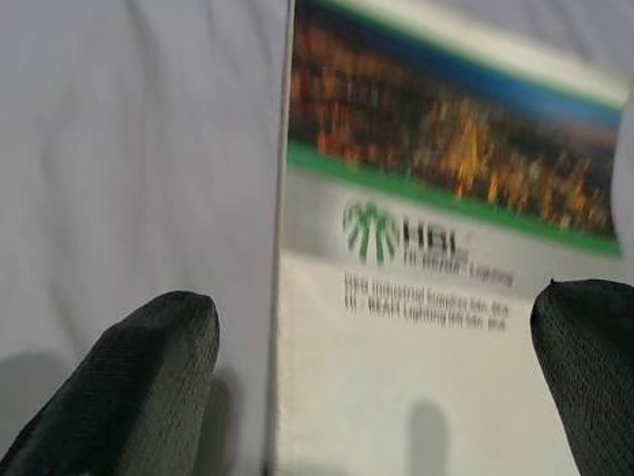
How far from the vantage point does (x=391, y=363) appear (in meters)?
0.183

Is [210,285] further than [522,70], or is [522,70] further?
[522,70]

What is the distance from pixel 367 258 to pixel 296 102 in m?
0.061

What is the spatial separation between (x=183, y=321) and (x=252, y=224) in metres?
0.092

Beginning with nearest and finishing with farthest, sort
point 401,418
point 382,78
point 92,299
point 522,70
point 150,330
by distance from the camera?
point 150,330 → point 92,299 → point 401,418 → point 382,78 → point 522,70

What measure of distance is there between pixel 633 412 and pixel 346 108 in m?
0.162

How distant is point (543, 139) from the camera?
0.258 metres

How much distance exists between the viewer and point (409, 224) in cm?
20.6

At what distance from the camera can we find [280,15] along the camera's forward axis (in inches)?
8.18

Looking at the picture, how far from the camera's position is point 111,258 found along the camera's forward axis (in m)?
0.152

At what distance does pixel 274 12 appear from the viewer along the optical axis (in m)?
0.207

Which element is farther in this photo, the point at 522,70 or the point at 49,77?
the point at 522,70

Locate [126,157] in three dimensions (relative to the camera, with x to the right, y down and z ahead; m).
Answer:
(-0.055, -0.023, 0.163)

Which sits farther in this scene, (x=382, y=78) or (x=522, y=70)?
(x=522, y=70)

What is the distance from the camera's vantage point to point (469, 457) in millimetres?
183

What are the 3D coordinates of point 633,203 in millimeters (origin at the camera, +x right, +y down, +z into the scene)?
(163, -17, 277)

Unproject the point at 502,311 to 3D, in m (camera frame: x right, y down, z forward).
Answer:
(0.073, 0.029, 0.213)

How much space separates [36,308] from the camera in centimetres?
13.9

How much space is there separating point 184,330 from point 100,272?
75 millimetres

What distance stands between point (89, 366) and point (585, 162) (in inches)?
10.20

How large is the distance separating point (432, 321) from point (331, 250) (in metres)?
0.046

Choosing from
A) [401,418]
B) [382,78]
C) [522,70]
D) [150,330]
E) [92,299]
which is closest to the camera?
[150,330]

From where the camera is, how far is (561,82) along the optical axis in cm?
28.0
